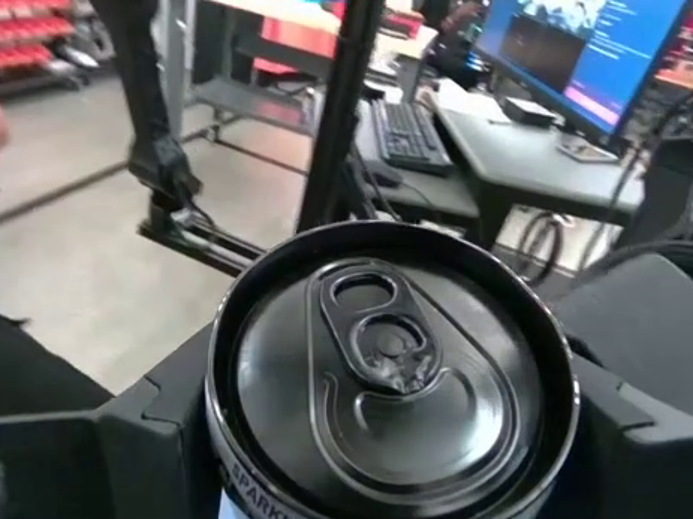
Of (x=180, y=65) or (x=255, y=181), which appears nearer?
(x=180, y=65)

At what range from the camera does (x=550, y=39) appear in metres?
1.056

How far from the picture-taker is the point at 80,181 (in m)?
2.374

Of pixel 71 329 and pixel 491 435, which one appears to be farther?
pixel 71 329

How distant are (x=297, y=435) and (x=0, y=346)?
26.22 inches

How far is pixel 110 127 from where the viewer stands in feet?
9.717

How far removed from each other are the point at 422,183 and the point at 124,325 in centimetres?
120.1

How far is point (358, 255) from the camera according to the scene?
96mm

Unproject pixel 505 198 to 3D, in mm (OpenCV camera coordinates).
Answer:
(314, -122, 974)

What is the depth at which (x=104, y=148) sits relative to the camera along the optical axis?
8.879 feet

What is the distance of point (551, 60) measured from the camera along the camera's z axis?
104.6 centimetres

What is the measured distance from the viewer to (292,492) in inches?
2.77

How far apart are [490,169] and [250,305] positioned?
0.963 meters

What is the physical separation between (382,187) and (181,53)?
1.823 metres

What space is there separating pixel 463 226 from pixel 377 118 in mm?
429

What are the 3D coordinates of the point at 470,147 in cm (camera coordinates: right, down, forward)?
(27.3, -24.7, 107.9)

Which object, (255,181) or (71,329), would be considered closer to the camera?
(71,329)

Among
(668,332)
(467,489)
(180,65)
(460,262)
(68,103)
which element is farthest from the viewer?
(68,103)

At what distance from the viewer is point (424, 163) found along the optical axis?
107.1cm

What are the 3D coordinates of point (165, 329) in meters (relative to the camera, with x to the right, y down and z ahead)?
(-0.645, 0.250, 1.696)

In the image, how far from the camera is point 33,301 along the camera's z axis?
5.439ft

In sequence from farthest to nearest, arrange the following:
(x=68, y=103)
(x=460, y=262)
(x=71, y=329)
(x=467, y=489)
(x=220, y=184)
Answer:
1. (x=68, y=103)
2. (x=220, y=184)
3. (x=71, y=329)
4. (x=460, y=262)
5. (x=467, y=489)

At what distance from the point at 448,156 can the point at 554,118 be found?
0.428m
